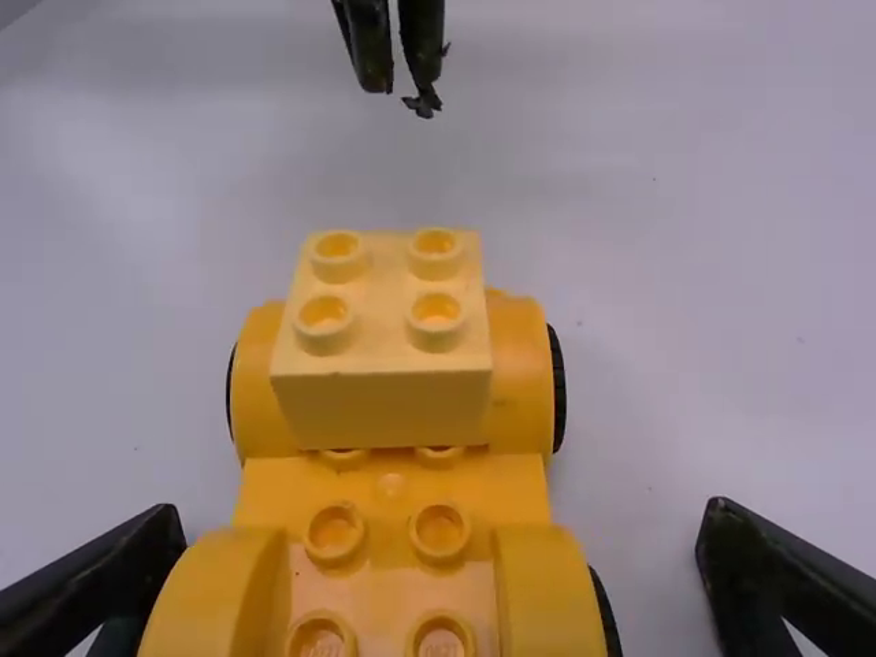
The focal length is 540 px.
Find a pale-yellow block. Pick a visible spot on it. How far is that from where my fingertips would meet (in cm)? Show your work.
Where the fingertips would meet: at (443, 531), depth ≈ 9.5 cm
Pale-yellow block: at (381, 362), depth ≈ 8.0 cm
Ahead = object depth − fingertip depth = 8.0 − 9.5 = -1.5 cm
Right of the fingertips ≈ -0.9 cm
Down from the fingertips ≈ -3.1 cm
Straight-line distance = √(ahead² + right² + down²) = √((-1.5)² + (-0.9)² + (-3.1)²) = 3.6 cm
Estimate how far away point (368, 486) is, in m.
0.086
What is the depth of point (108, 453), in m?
0.117
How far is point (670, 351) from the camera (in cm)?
13.1
